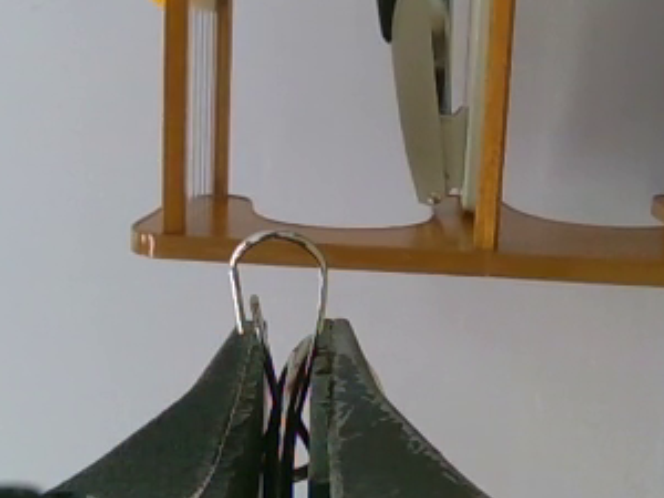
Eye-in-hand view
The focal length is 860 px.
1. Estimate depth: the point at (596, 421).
554 mm
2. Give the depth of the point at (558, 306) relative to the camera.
547 mm
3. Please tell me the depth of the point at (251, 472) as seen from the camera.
89 mm
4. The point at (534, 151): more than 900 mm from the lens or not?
no
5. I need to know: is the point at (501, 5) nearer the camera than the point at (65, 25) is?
yes
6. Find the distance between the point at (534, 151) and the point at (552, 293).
90 mm
